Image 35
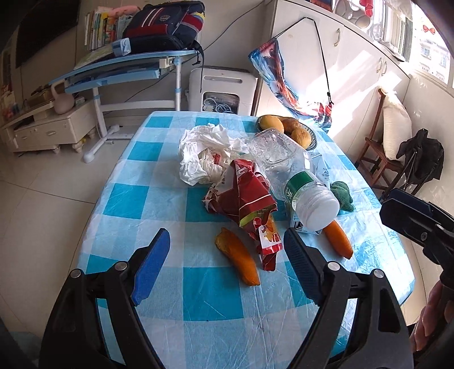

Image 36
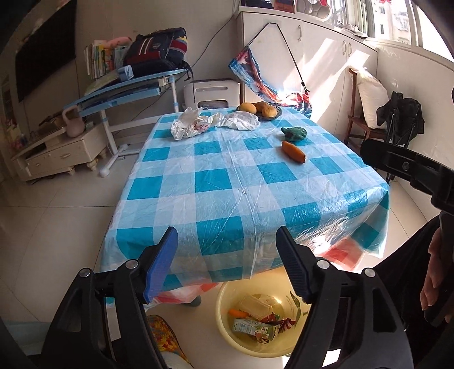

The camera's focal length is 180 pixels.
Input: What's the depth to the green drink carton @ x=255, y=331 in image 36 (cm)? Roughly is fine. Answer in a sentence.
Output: The camera is separated from the green drink carton @ x=255, y=331 in image 36 by 32cm.
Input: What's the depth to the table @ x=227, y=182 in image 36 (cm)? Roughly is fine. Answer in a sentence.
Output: The camera is separated from the table @ x=227, y=182 in image 36 by 27cm.
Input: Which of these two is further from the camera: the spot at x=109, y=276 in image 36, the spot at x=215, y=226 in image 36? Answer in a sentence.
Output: Between the spot at x=109, y=276 in image 36 and the spot at x=215, y=226 in image 36, the more distant from the lens is the spot at x=215, y=226 in image 36.
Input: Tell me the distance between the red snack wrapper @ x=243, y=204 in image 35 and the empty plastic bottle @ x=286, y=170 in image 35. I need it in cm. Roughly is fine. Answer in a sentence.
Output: The distance separating the red snack wrapper @ x=243, y=204 in image 35 and the empty plastic bottle @ x=286, y=170 in image 35 is roughly 6cm.
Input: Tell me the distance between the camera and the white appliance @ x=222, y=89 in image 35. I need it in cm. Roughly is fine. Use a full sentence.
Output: The distance between the camera and the white appliance @ x=222, y=89 in image 35 comes out to 82cm.
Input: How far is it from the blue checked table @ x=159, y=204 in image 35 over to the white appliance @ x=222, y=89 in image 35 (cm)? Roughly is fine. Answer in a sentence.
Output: The estimated distance from the white appliance @ x=222, y=89 in image 35 to the blue checked table @ x=159, y=204 in image 35 is 81cm.
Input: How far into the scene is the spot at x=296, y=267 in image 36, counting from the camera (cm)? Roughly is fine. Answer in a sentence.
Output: The camera sees the spot at x=296, y=267 in image 36 at a depth of 8cm.
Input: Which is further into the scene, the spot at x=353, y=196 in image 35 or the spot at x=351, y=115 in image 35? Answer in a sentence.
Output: Between the spot at x=353, y=196 in image 35 and the spot at x=351, y=115 in image 35, the more distant from the lens is the spot at x=351, y=115 in image 35.
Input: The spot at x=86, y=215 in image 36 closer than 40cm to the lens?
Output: no
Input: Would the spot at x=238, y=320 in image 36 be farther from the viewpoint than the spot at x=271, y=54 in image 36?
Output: no
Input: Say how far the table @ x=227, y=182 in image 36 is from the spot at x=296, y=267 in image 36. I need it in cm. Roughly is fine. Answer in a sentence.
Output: Taking depth into account, the table @ x=227, y=182 in image 36 and the spot at x=296, y=267 in image 36 are 20cm apart.
